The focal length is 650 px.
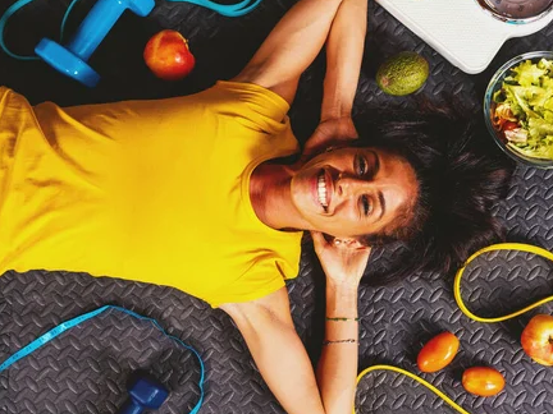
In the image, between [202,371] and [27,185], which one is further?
[202,371]

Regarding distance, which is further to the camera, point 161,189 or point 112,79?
point 112,79

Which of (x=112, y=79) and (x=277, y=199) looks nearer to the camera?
(x=277, y=199)

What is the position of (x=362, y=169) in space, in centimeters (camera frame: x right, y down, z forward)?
(14, -6, 102)

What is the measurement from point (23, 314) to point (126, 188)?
17.4 inches

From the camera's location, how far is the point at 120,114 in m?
1.12

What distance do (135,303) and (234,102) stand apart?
488mm

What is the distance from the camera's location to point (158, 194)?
3.55ft

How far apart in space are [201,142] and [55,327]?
20.7 inches

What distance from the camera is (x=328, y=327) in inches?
49.5

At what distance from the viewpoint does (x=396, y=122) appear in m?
1.18

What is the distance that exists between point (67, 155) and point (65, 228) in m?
0.12

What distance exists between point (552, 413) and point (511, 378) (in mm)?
106

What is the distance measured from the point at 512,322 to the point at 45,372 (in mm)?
952

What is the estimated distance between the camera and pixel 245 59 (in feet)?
4.41

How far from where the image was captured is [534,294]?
4.31 feet

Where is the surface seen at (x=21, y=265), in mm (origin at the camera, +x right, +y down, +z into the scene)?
(-434, 99, 1129)

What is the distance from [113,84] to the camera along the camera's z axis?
1.33 m

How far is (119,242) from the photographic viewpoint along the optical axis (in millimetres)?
1100

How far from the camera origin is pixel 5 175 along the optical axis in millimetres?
1083

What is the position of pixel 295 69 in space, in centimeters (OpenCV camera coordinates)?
(3, -25, 120)
